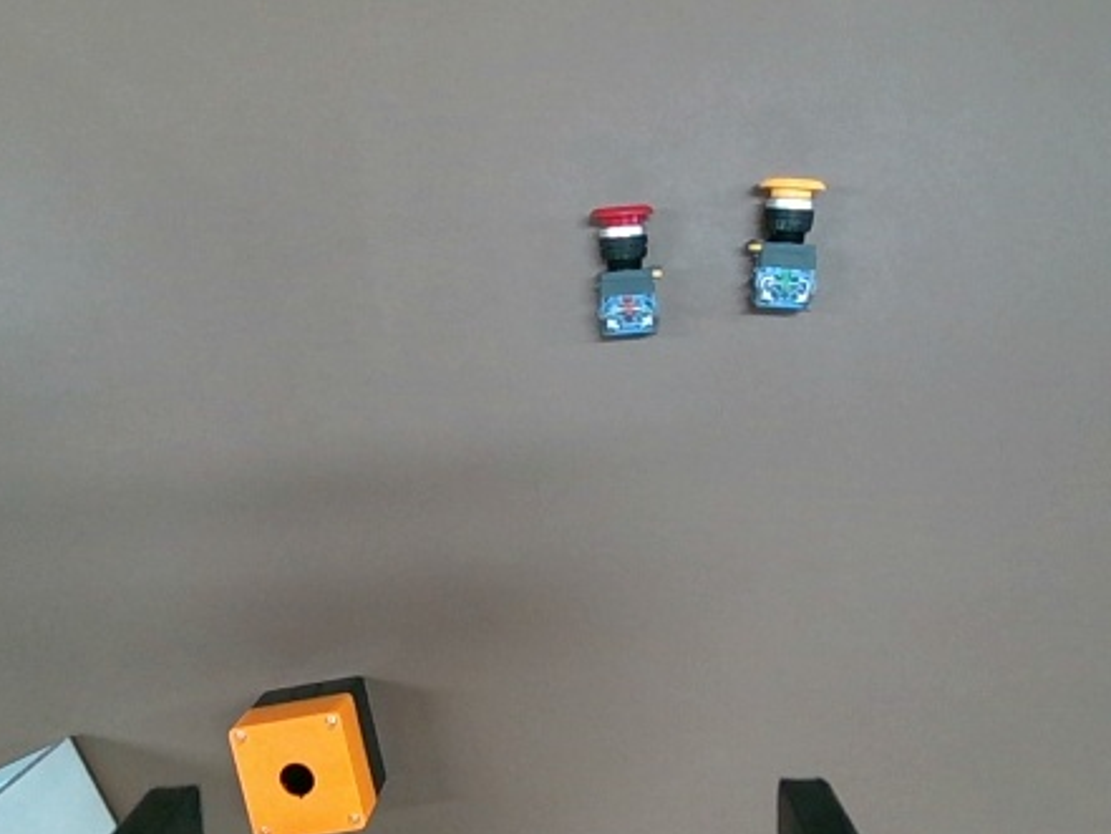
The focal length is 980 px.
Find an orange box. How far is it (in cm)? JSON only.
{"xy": [306, 749], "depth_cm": 59.3}
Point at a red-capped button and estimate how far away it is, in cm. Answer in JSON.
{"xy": [613, 215], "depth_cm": 57.8}
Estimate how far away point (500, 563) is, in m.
0.635
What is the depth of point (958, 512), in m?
0.615
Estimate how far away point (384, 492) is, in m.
0.633
